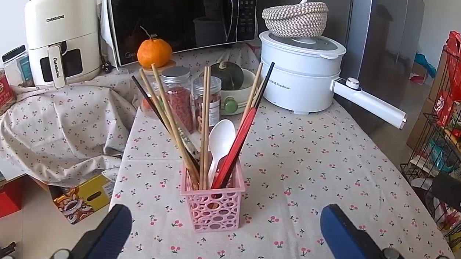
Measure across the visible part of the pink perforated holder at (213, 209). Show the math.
True span ≈ 6.9 cm
Edges: (186, 199), (242, 194)
Span in the image = √((242 - 186)² + (199 - 194)²) = 56 px
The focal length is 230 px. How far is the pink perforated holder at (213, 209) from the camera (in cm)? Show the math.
Distance from the camera = focal length × true span / span in the image = 230 × 6.9 / 56 = 28.3 cm
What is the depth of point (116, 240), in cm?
8.8
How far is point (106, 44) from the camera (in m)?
0.572
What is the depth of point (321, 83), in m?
0.502
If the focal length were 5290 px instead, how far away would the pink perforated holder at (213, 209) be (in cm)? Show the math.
Distance from the camera = focal length × true span / span in the image = 5290 × 6.9 / 56 = 651.8 cm
